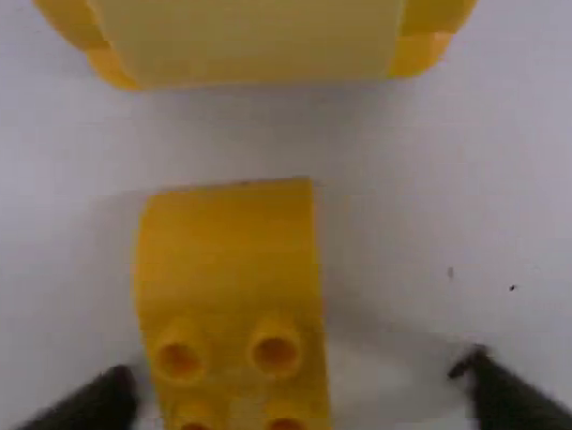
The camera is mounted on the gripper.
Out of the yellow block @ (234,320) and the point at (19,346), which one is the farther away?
the point at (19,346)
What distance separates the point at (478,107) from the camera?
About 7.9 cm.
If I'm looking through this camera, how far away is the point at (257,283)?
Estimated at 6.7 cm.
